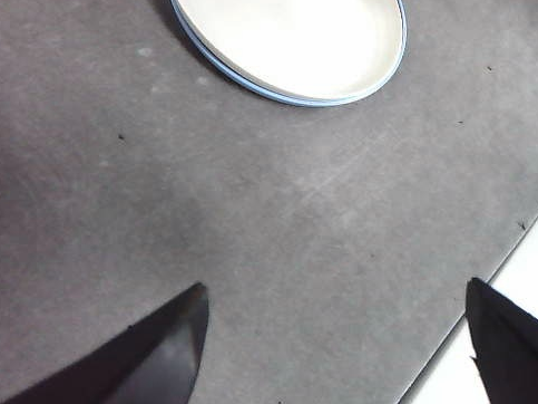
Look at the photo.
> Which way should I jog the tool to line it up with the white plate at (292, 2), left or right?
left
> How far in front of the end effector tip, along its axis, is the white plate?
35.0 centimetres
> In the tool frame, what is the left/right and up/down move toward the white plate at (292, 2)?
left 4.1 centimetres, up 5.6 centimetres
